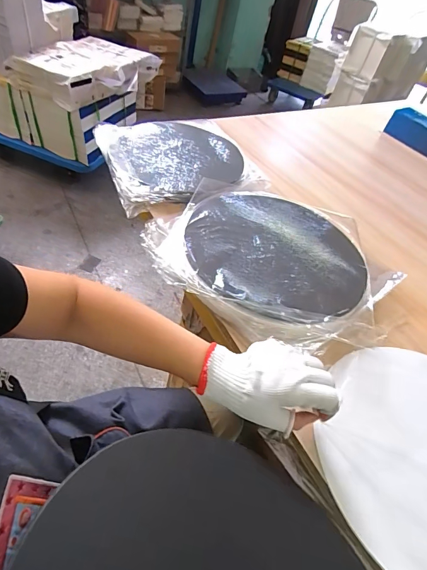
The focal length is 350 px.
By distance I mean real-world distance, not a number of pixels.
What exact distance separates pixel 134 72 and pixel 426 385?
1.809m

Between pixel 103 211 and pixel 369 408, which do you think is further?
pixel 103 211

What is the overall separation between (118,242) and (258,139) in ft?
3.261

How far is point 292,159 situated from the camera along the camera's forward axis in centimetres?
92.0

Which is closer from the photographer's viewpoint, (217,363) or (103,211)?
(217,363)

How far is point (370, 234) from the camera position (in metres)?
0.744

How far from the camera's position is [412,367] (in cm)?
54.5

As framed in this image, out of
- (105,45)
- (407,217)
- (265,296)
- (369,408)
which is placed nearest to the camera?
(369,408)

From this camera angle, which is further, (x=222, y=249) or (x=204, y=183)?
(x=204, y=183)

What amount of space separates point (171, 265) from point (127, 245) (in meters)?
1.237

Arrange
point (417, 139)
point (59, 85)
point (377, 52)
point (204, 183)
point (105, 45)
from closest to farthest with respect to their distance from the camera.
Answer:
1. point (204, 183)
2. point (417, 139)
3. point (59, 85)
4. point (105, 45)
5. point (377, 52)

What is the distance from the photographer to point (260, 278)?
558 millimetres

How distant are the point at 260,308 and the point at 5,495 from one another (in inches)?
14.23

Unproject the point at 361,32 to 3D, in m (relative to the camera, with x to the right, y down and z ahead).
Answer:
(0.870, -1.544, 2.216)

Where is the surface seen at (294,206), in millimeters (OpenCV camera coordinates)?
(149, -156, 700)

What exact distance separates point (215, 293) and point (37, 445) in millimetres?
302

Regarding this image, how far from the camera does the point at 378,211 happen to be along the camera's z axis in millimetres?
818

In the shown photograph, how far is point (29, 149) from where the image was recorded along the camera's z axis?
1.807 m

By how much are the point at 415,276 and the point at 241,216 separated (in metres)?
0.330

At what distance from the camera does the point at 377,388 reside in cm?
49.9

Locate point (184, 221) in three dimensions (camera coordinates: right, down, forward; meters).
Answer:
(-0.057, -0.117, 0.621)

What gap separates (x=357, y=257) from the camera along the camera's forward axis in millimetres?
642

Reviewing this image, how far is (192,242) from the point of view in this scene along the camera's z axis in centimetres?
58.1
